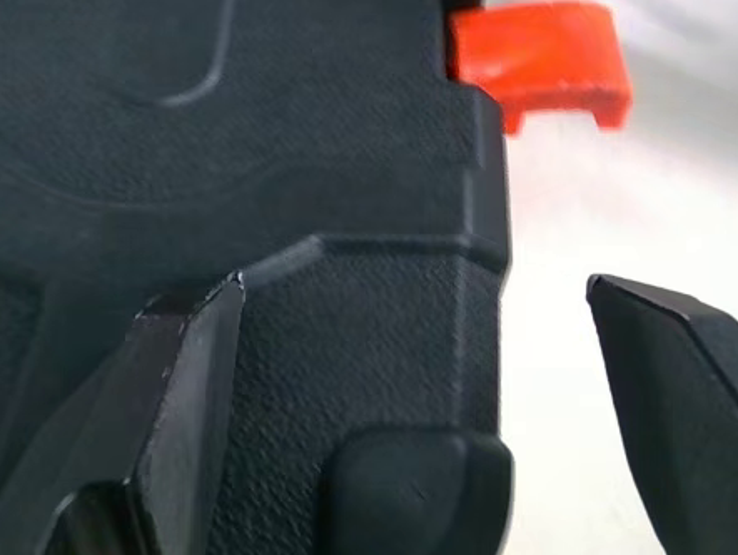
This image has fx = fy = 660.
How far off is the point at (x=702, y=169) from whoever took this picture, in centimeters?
The z-distance from the camera to the point at (x=702, y=169) is 19.0 centimeters.

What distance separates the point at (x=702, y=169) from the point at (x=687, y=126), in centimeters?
Straight-line distance, the point at (x=702, y=169) to the point at (x=687, y=126): 1.6 centimeters.

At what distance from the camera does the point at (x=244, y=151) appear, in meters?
The camera is separated from the point at (x=244, y=151) by 0.118 meters.

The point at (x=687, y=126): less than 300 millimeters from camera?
yes

